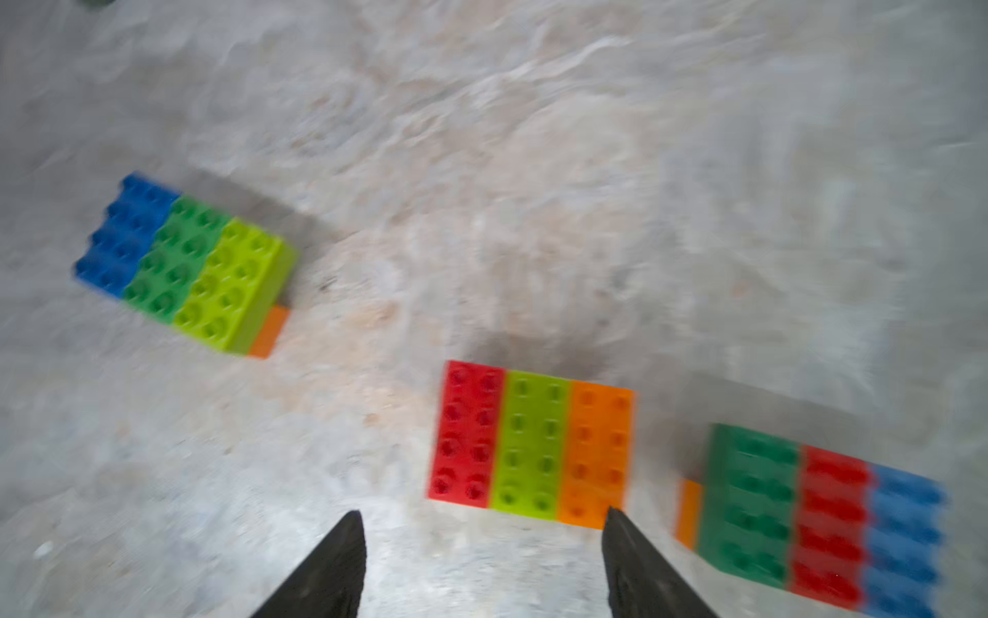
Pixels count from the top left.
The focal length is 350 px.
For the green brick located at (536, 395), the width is 0.031 meters.
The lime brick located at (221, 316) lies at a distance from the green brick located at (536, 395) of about 0.174 meters.
